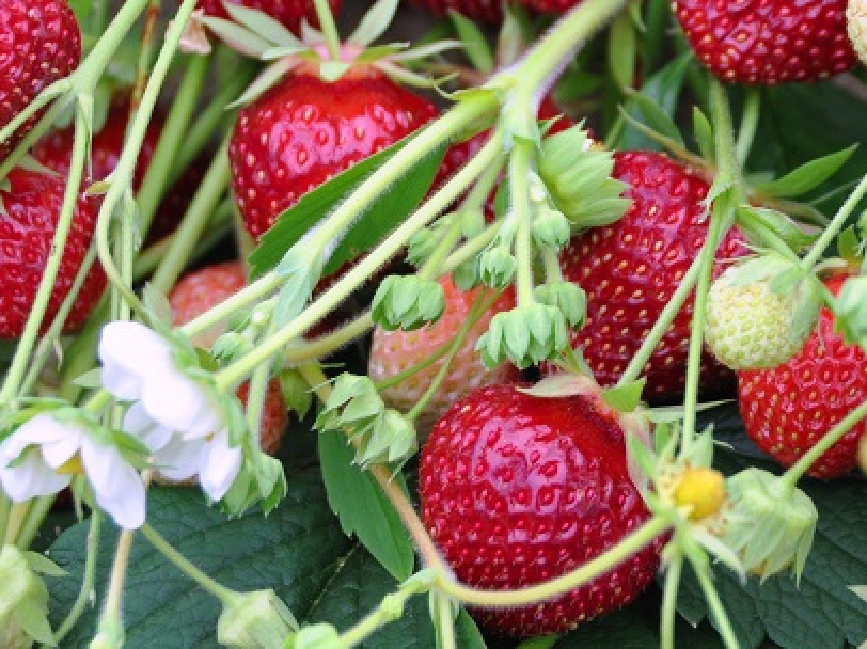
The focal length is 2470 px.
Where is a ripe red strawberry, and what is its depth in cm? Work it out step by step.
Position in the image: (534, 502)
Opposite edges: (466, 398), (603, 611)
Size in the image = √((603 − 466)² + (611 − 398)²) = 253 px
Real size ≈ 3.5 cm
Depth = focal length × real size ÷ size in the image = 2470 × 3.5 ÷ 253 = 34.2 cm
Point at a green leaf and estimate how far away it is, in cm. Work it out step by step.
Position in the image: (361, 225)
Opposite edges: (250, 261), (447, 148)
Size in the image = √((447 − 250)² + (261 − 148)²) = 227 px
Real size ≈ 3.2 cm
Depth = focal length × real size ÷ size in the image = 2470 × 3.2 ÷ 227 = 34.8 cm
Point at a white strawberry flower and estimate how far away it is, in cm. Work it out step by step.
Position in the image: (169, 408)
Opposite edges: (107, 325), (229, 487)
Size in the image = √((229 − 107)² + (487 − 325)²) = 203 px
Real size ≈ 2.4 cm
Depth = focal length × real size ÷ size in the image = 2470 × 2.4 ÷ 203 = 29.2 cm
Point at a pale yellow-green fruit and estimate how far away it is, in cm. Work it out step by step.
Position in the image: (752, 325)
Opposite edges: (707, 306), (801, 344)
Size in the image = √((801 − 707)² + (344 − 306)²) = 101 px
Real size ≈ 1.3 cm
Depth = focal length × real size ÷ size in the image = 2470 × 1.3 ÷ 101 = 31.8 cm
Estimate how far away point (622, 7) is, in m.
0.40
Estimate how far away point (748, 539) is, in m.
0.31
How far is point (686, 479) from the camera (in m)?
0.29
